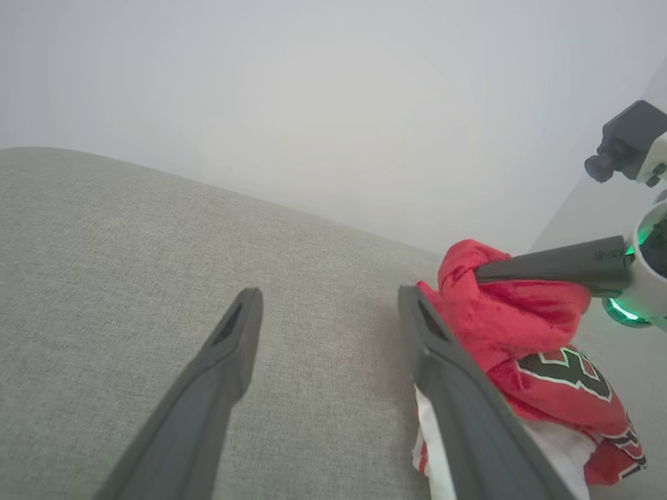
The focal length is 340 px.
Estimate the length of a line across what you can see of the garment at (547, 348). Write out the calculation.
True span ≈ 19.8 cm
Edges: (464, 241), (641, 468)
Span in pixels = sqrt((641 - 464)^2 + (468 - 241)^2) = 288 px
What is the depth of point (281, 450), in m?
0.193
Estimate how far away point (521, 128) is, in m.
0.622
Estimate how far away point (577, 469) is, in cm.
21.2
